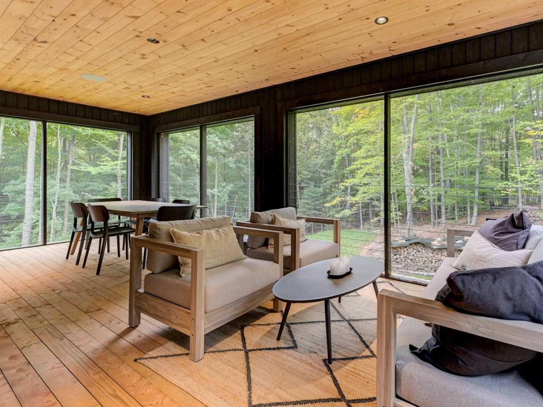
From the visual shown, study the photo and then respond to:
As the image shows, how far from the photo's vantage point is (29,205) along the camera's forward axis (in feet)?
17.0

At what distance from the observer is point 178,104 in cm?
556

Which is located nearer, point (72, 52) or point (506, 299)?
point (506, 299)

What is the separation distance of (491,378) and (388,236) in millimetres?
2564

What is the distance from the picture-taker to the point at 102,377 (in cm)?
177

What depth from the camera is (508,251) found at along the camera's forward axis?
200cm

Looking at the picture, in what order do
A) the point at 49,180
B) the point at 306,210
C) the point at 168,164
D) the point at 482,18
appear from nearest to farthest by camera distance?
the point at 482,18 < the point at 306,210 < the point at 49,180 < the point at 168,164

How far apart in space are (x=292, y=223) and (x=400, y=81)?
1950 millimetres

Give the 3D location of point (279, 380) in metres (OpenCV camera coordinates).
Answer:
(0.05, 1.01, 1.74)

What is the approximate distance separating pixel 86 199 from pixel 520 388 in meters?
6.44

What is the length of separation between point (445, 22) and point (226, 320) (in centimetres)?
303

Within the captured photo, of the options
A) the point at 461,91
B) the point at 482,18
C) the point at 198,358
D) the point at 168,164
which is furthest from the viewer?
the point at 168,164

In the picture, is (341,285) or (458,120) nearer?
(341,285)

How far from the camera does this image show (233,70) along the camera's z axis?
3.83m

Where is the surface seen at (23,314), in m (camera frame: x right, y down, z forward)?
(-2.09, 0.94, 2.61)

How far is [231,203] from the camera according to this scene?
17.1 feet

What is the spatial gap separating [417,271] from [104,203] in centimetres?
440

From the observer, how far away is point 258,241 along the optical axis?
10.2 feet

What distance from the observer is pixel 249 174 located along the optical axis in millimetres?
4914

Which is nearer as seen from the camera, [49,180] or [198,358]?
[198,358]

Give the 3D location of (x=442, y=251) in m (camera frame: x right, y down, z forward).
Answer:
(1.85, 0.52, 3.29)

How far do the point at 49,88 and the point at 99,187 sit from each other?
2.02 metres

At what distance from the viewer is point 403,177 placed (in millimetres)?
3438
